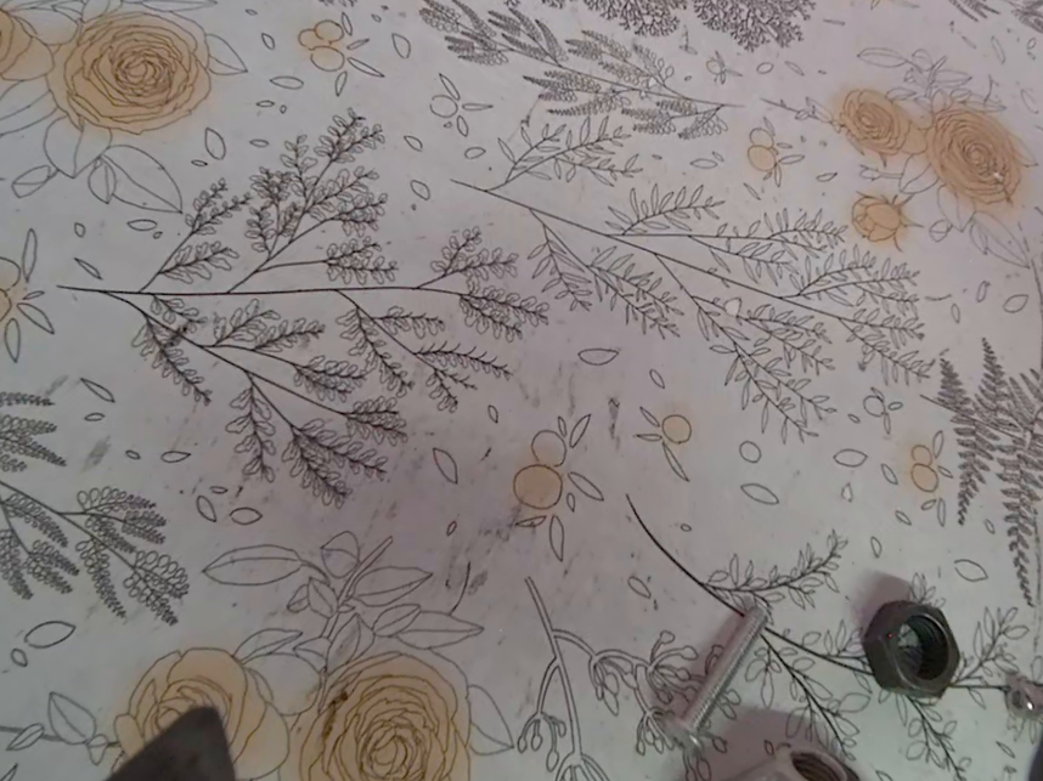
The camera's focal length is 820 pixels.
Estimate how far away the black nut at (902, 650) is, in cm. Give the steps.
Physical size ≈ 2.5 cm
Endpoints: (864, 650), (959, 650)
Size in pixels = 959 - 864 = 95 px
Depth = focal length × physical size / size in pixels = 820 × 2.5 / 95 = 21.6 cm
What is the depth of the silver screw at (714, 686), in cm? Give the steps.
Physical size ≈ 3.7 cm
Endpoints: (674, 740), (766, 618)
Size in pixels = √((766 - 674)² + (740 - 618)²) = 153 px
Depth = focal length × physical size / size in pixels = 820 × 3.7 / 153 = 19.8 cm
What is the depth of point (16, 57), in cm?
22.5
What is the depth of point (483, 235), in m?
0.240
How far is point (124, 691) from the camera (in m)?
0.174
